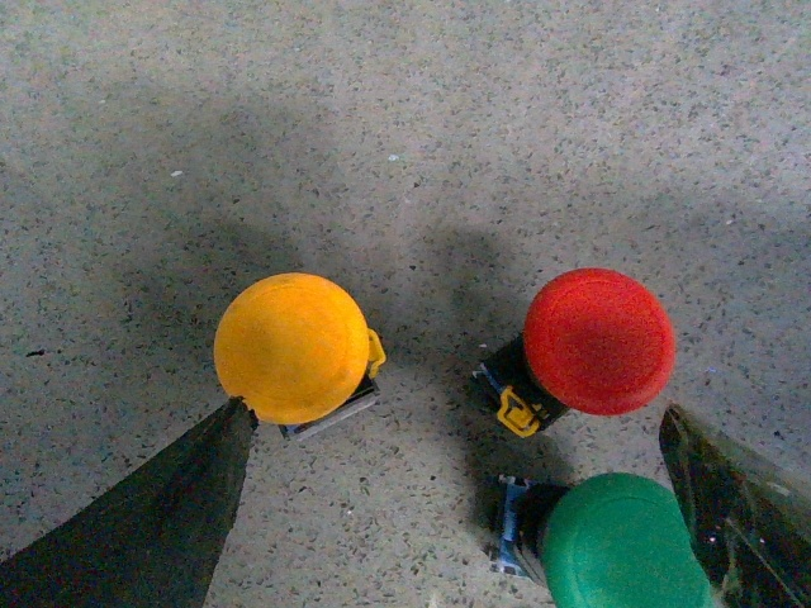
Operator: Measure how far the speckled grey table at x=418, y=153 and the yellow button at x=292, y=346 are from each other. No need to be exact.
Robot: 138 mm.
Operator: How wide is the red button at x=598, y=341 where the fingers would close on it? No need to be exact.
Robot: 37 mm.
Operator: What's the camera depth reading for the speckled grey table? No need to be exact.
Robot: 226 mm.
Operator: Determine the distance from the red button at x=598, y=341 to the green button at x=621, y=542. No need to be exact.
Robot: 45 mm.
